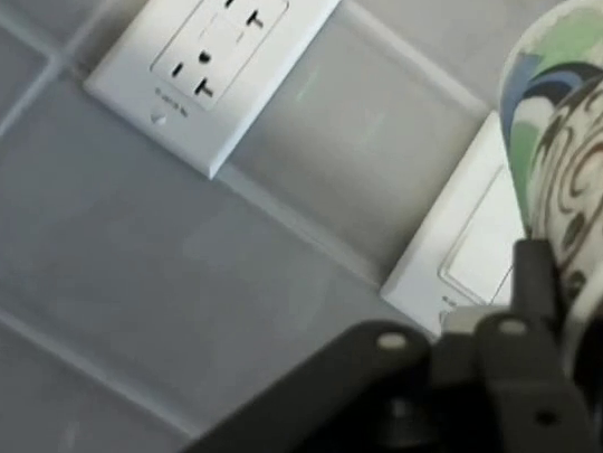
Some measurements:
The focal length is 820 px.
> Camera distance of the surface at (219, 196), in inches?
About 15.5 in
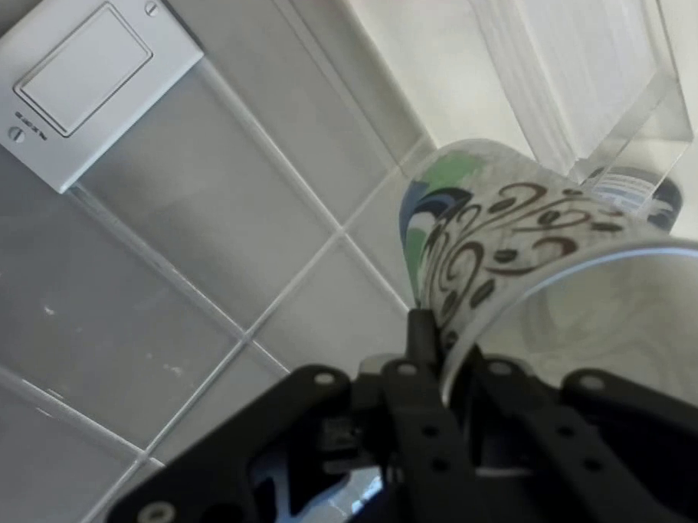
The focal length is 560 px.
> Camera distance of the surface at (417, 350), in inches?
About 5.6 in
